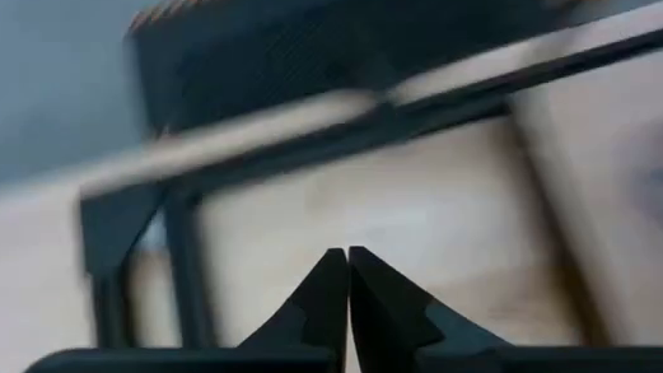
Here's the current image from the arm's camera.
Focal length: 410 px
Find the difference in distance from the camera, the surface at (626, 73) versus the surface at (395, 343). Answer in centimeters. 16.0
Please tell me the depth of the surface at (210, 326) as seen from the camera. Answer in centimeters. 25.3
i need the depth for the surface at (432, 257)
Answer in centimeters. 25.7
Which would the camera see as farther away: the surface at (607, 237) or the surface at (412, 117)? surface at (412, 117)
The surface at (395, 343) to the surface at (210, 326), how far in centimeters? 21.5
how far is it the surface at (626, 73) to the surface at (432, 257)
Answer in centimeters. 14.4
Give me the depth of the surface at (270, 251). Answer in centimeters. 26.8
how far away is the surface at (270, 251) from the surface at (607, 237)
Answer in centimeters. 18.7
